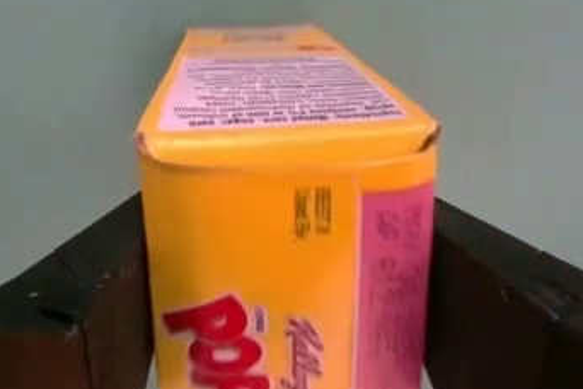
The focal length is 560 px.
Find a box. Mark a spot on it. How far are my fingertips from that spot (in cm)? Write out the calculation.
Where the fingertips would meet: at (292, 215), depth ≈ 10.9 cm
Box: at (285, 144), depth ≈ 7.6 cm
Forward = object depth - fingertip depth = 7.6 - 10.9 = -3.3 cm
Right of the fingertips ≈ -0.4 cm
Down from the fingertips ≈ -1.5 cm
Distance = sqrt(forward^2 + right^2 + down^2) = sqrt((-3.3)^2 + (-0.4)^2 + (-1.5)^2) = 3.6 cm
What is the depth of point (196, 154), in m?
0.08
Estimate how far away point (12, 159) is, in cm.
21.4
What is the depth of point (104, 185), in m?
0.22
